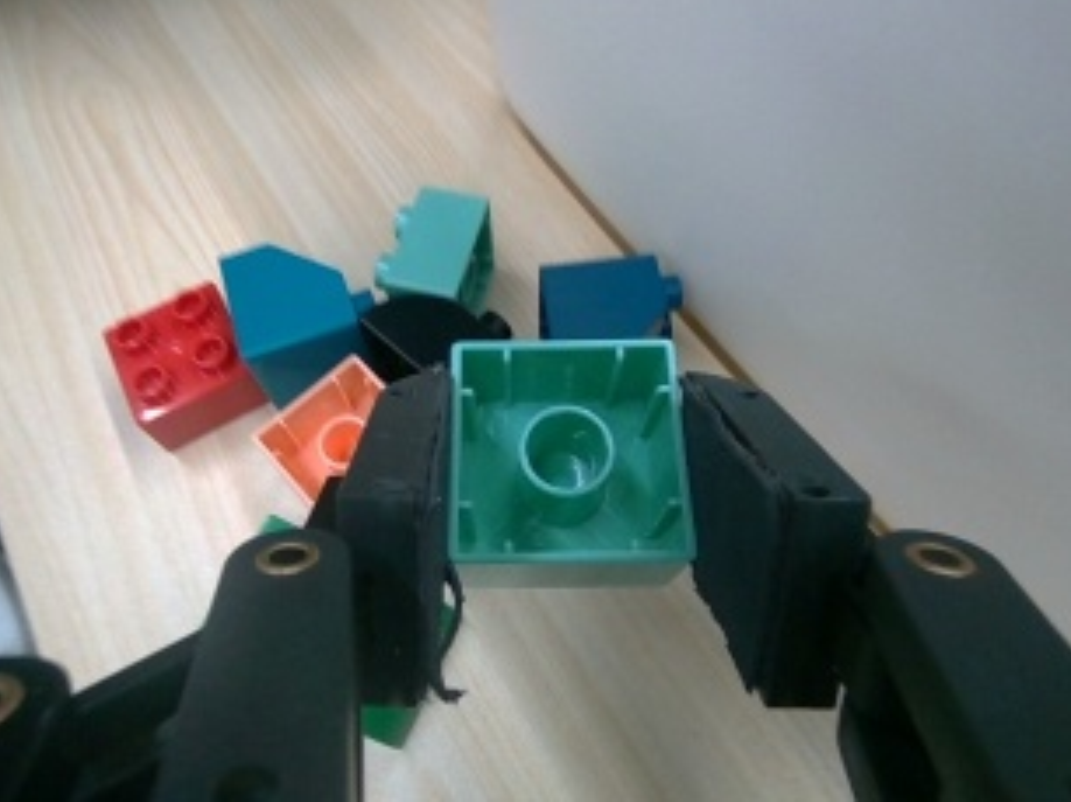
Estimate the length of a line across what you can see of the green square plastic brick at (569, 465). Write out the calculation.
Real size: about 3.2 cm
Endpoints: (566, 345), (573, 586)
Apparent size = sqrt((573 - 566)^2 + (586 - 345)^2) = 241 px
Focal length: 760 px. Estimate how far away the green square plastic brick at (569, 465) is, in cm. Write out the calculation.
Depth = focal length * real size / apparent size = 760 * 3.2 / 241 = 10.1 cm
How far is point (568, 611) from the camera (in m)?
0.178
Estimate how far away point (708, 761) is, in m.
0.162
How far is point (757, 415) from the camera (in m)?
0.089
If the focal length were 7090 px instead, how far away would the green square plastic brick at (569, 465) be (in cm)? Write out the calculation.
Depth = focal length * real size / apparent size = 7090 * 3.2 / 241 = 94.1 cm
